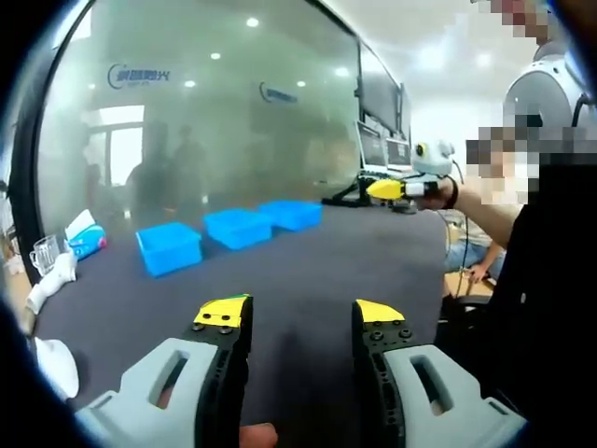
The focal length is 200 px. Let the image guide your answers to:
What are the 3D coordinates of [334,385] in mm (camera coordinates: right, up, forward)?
(24, -137, 116)

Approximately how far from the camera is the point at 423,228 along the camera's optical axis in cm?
51.8

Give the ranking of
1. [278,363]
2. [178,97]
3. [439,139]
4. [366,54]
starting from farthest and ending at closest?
[366,54] > [178,97] > [439,139] > [278,363]

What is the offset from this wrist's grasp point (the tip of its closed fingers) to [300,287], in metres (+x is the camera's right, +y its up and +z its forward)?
(-0.003, -0.049, 0.144)

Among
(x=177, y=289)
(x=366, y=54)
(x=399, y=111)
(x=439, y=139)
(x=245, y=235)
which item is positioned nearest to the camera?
(x=177, y=289)

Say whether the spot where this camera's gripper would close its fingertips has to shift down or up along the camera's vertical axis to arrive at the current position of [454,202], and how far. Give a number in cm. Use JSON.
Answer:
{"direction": "up", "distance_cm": 7.9}

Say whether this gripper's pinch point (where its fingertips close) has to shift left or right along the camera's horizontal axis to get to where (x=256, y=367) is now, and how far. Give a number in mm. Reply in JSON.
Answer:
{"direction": "left", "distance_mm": 41}

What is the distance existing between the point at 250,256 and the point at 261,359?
0.798 ft

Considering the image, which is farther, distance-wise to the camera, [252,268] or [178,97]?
[178,97]

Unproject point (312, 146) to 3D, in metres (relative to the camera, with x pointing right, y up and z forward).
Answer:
(0.039, 0.384, 1.034)

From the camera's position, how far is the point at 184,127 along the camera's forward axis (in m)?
0.53

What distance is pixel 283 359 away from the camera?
0.14 meters

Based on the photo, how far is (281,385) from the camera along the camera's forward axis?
0.382ft

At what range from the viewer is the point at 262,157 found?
808mm

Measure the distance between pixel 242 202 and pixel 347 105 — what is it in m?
1.06

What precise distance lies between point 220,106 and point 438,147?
27.72 inches

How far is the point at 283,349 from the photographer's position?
6.19 inches

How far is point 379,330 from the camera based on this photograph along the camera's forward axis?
0.07m

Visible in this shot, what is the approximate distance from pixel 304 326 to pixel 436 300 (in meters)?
0.18

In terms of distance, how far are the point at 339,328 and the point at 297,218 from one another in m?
0.35

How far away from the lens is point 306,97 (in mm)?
941

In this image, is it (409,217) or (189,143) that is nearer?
(189,143)

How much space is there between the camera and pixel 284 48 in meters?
0.75

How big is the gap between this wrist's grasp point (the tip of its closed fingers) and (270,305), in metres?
0.13

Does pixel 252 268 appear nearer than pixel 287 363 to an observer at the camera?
No

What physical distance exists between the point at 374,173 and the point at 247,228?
63.7cm

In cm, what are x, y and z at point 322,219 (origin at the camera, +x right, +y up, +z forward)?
(5.6, -1.0, 63.8)
